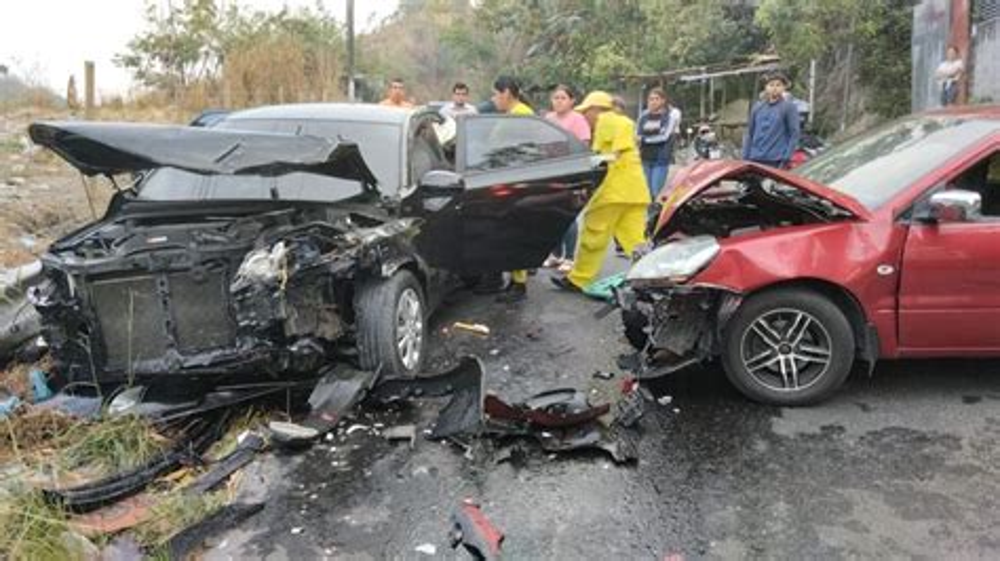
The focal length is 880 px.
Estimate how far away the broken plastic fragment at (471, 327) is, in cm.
645.3
